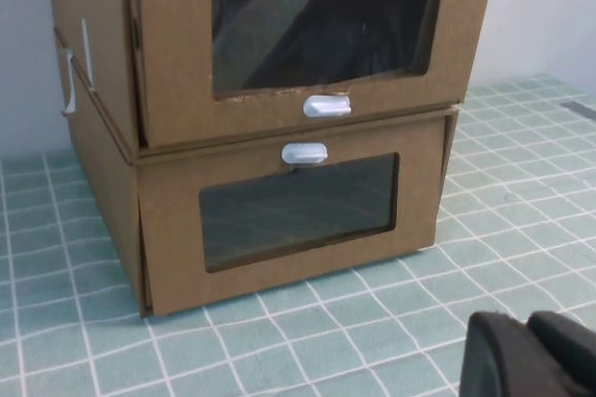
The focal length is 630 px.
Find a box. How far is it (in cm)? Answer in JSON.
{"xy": [218, 222], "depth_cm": 48.5}
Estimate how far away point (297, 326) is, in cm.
49.4
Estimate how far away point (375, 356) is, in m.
0.472
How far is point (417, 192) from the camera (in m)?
0.551
